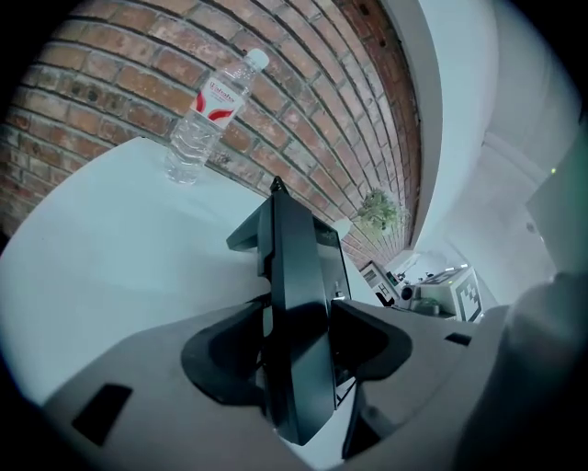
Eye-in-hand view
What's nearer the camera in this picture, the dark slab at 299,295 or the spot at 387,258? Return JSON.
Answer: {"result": "dark slab at 299,295"}
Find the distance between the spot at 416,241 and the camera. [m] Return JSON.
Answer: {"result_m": 1.702}
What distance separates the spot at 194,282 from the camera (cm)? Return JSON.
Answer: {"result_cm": 11.3}
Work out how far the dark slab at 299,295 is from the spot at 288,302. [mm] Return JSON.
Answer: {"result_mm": 12}
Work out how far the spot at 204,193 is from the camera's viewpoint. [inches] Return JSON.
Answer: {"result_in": 8.6}
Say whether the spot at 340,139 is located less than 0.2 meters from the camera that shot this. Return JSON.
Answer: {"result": false}
